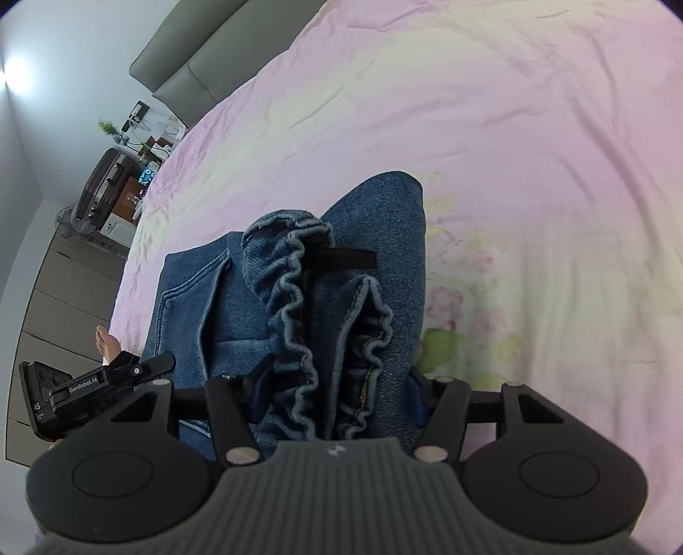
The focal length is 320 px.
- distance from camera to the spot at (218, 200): 59 cm
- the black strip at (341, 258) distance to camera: 13 cm
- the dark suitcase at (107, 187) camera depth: 146 cm
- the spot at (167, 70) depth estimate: 98 cm
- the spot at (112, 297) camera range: 232 cm
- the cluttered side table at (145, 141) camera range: 148 cm
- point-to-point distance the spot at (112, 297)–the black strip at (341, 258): 302 cm
